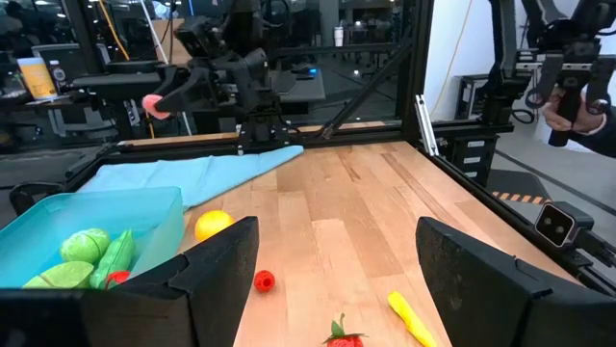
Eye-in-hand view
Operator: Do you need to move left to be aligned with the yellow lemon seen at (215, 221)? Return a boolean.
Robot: True
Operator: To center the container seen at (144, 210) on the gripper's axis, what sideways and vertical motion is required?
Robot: Left by 25.3 cm, then down by 14.4 cm
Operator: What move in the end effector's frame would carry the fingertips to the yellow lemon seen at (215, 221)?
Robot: Left by 13.7 cm, then down by 13.9 cm, then forward by 26.7 cm
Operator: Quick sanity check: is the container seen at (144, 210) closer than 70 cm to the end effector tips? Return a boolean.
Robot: True
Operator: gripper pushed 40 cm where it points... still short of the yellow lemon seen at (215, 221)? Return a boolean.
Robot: False
